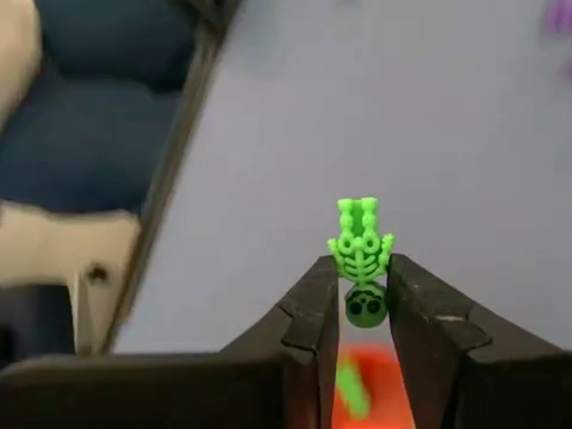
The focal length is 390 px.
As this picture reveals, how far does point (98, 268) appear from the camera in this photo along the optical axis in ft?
4.314

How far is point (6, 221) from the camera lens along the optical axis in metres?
1.559

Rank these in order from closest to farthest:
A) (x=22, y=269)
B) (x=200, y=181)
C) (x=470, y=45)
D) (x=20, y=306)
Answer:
(x=470, y=45) → (x=200, y=181) → (x=20, y=306) → (x=22, y=269)

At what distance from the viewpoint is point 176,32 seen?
0.527 meters

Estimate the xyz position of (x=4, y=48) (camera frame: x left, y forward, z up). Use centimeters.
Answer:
(36.1, 53.0, 21.4)

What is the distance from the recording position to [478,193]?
0.214m

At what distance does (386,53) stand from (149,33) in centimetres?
39.4

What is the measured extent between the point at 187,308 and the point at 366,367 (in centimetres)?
13.6

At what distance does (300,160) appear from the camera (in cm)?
26.9

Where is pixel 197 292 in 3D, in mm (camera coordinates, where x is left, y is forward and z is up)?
(63, 284, -56)

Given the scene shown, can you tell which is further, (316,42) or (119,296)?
(119,296)

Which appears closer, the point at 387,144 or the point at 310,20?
the point at 387,144

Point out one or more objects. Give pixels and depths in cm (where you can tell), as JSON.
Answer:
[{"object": "bowl", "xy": [374, 359], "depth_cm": 21.4}, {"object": "small green skeleton", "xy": [360, 243]}]

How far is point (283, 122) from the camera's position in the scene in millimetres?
282

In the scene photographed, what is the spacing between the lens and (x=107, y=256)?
4.288 ft

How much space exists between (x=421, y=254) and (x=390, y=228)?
0.96 inches

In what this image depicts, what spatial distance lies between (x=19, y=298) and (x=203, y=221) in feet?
2.601

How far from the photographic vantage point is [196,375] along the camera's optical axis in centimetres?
3.5
